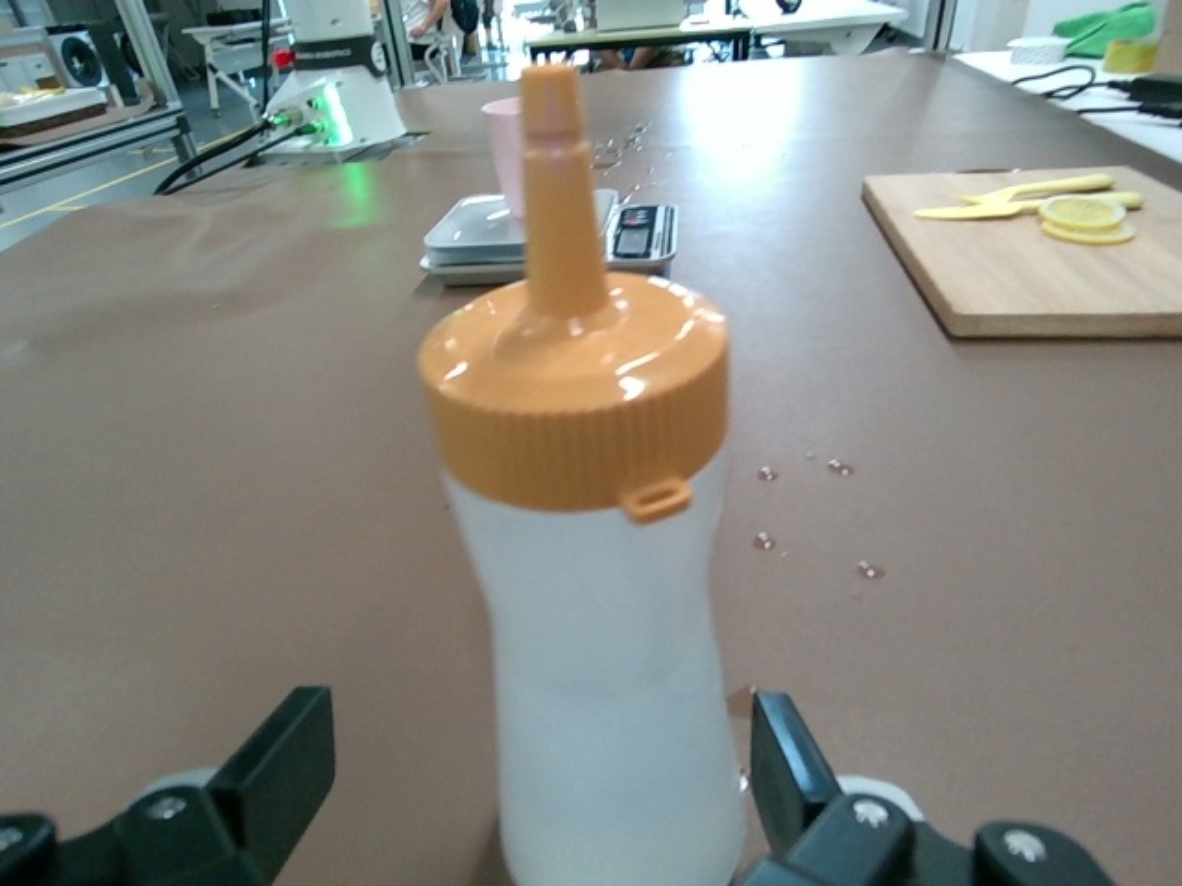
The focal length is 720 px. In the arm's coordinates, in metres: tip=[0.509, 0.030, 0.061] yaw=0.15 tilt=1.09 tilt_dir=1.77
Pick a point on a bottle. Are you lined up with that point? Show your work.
Bottle: pixel (577, 383)
Going straight down, the gripper lands at: (548, 706)
Gap right in the picture ~ 0.015 m
Gap up in the picture ~ -0.011 m (as if seen from straight overhead; perspective puts the point's pixel above the landing spot)
Picture right, in the arm's axes = (cos(yaw), sin(yaw)) = (cos(0.15), sin(0.15)) = (0.989, 0.149)
Picture up, in the arm's axes = (-sin(yaw), cos(yaw)) = (-0.149, 0.989)
Move = gap right * picture right + gap up * picture up = 0.015 * (0.989, 0.149) + (-0.011) * (-0.149, 0.989) = (0.016, -0.009) m
New position = tip + move = (0.509, 0.030) + (0.016, -0.009) = (0.525, 0.021) m
Distance to move = sqrt(0.016**2 + (-0.009)**2) = 0.018 m
Lined up (within 0.02 m)? 0.018 < 0.02, so yes
